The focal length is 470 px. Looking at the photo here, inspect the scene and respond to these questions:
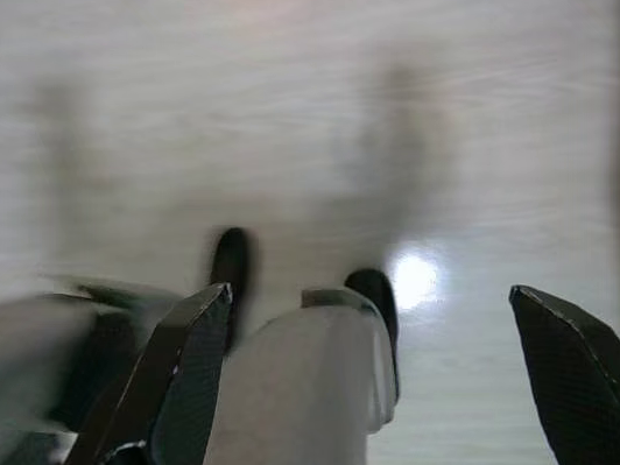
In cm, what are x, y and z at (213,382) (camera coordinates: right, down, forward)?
(-1.9, 3.0, 9.6)

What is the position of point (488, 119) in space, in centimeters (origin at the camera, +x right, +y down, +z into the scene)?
(22.2, -14.1, 57.9)

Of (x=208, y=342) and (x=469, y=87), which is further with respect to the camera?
(x=469, y=87)

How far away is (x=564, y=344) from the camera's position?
85mm

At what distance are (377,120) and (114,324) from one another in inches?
15.99

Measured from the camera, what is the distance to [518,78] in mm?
569

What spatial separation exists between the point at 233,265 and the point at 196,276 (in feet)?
0.221

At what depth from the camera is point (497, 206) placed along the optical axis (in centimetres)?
58.9

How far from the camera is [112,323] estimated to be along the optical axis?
0.334m

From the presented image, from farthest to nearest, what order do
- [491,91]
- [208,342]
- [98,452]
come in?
[491,91], [208,342], [98,452]

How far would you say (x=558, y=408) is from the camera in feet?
0.280

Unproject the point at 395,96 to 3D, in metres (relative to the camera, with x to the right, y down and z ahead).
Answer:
(0.108, -0.173, 0.596)

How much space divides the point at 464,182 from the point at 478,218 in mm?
49

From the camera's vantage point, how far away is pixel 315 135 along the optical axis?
24.49 inches

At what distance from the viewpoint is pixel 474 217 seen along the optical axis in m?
0.593

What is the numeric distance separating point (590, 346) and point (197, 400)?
0.069 meters

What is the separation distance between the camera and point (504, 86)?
572 mm

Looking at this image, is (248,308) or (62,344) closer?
(62,344)

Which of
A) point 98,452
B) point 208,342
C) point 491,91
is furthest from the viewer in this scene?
point 491,91

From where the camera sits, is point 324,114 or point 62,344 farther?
point 324,114

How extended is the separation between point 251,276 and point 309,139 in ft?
0.656

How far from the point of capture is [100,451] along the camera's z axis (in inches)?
2.63

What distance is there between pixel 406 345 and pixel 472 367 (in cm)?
9.2
